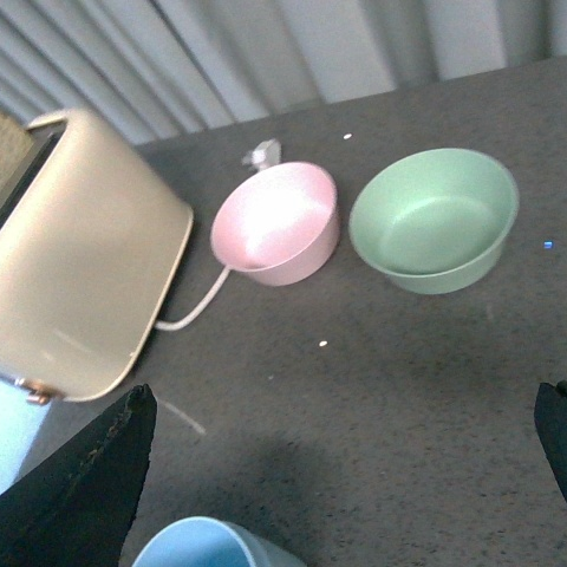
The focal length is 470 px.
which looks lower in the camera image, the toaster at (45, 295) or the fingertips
The fingertips
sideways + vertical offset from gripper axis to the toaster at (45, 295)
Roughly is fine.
20 centimetres left, 11 centimetres down
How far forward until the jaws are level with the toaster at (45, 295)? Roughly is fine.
23 centimetres
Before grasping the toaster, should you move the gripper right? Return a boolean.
False
